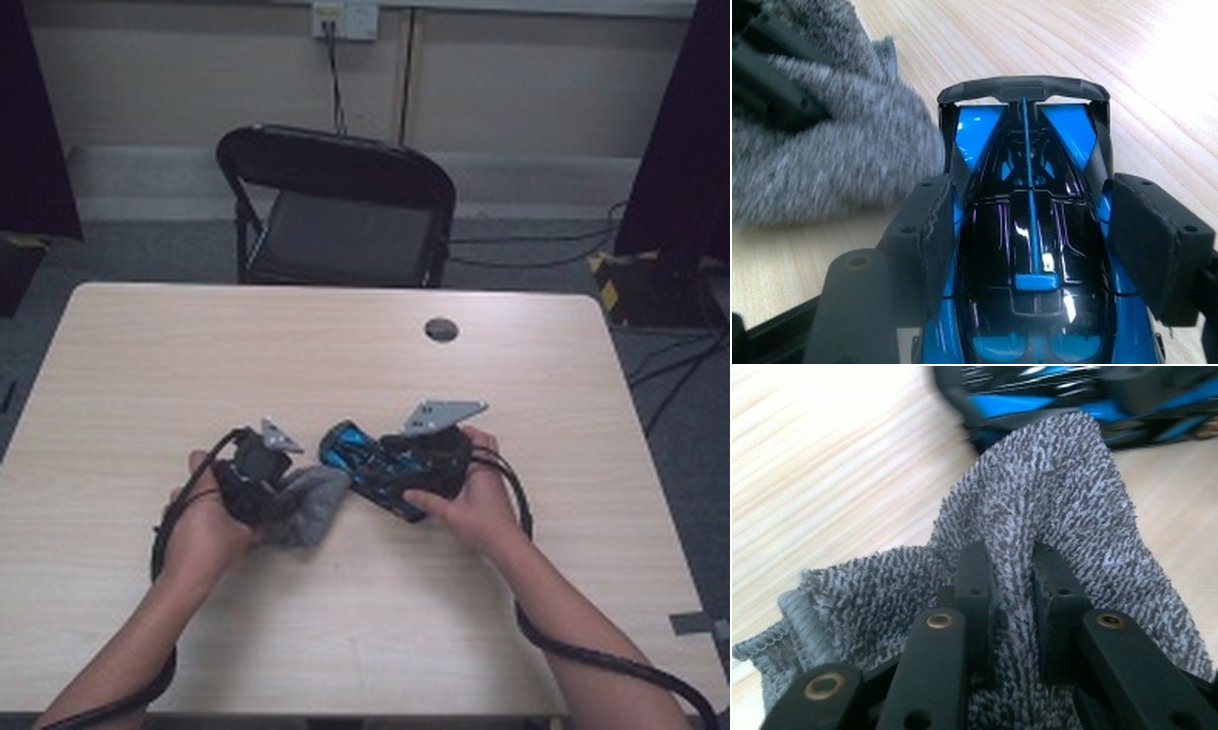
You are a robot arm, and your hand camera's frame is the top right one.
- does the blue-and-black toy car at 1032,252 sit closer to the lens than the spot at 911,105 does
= Yes
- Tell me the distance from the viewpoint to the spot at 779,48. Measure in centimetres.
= 13
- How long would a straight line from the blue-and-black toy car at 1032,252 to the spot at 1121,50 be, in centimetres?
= 17
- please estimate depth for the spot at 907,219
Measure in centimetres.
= 7
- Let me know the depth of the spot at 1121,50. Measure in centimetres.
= 20
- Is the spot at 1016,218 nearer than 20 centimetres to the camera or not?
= Yes
